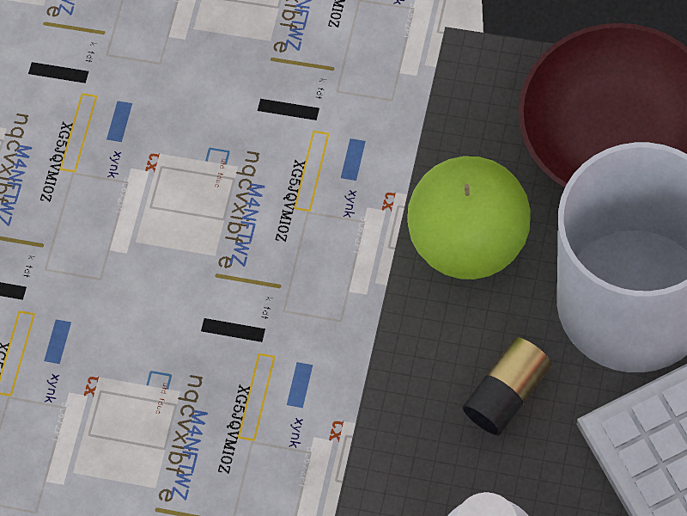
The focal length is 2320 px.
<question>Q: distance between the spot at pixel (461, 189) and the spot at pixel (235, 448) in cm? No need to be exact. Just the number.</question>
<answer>104</answer>
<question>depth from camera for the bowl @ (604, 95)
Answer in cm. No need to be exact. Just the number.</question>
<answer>136</answer>
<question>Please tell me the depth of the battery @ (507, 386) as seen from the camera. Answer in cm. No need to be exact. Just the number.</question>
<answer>127</answer>
